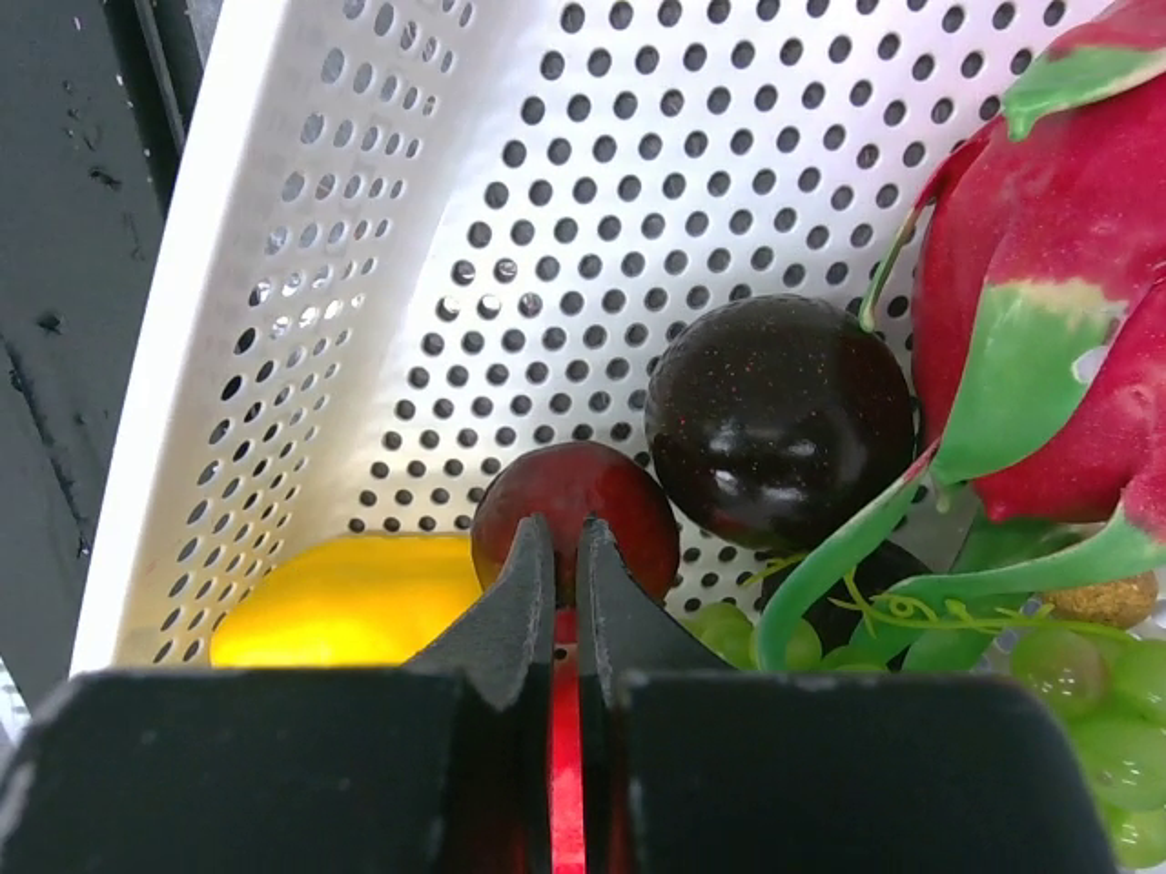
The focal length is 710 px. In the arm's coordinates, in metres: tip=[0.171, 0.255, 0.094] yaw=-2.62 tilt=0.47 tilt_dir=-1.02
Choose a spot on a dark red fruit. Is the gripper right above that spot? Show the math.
Dark red fruit: at (580, 481)
Going straight down, the gripper lands at: (572, 492)
Offset right in the image ≈ 0.001 m
Offset up in the image ≈ 0.003 m
Image right, in the arm's axes = (cos(yaw), sin(yaw)) = (cos(-2.62), sin(-2.62)) = (-0.867, -0.498)
Image up, in the arm's axes = (-sin(yaw), cos(yaw)) = (0.498, -0.867)
Move = offset right × image right + offset up × image up = 0.001 × (-0.867, -0.498) + 0.003 × (0.498, -0.867) = (0.001, -0.003) m
New position = tip + move = (0.171, 0.255) + (0.001, -0.003) = (0.172, 0.252) m
Distance to move = √(0.001² + (-0.003)²) = 0.003 m
Lined up (within 0.02 m)? 0.003 < 0.02, so yes
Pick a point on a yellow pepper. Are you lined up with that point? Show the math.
Yellow pepper: at (350, 601)
Going straight down, the gripper lands at: (572, 492)
Offset right in the image ≈ -0.060 m
Offset up in the image ≈ -0.037 m
Image right, in the arm's axes = (cos(yaw), sin(yaw)) = (cos(-2.62), sin(-2.62)) = (-0.867, -0.498)
Image up, in the arm's axes = (-sin(yaw), cos(yaw)) = (0.498, -0.867)
Move = offset right × image right + offset up × image up = -0.060 × (-0.867, -0.498) + (-0.037) × (0.498, -0.867) = (0.034, 0.062) m
New position = tip + move = (0.171, 0.255) + (0.034, 0.062) = (0.205, 0.317) m
Distance to move = √(0.034² + 0.062²) = 0.071 m
Lined up (within 0.02 m)? 0.071 ≥ 0.02, so no
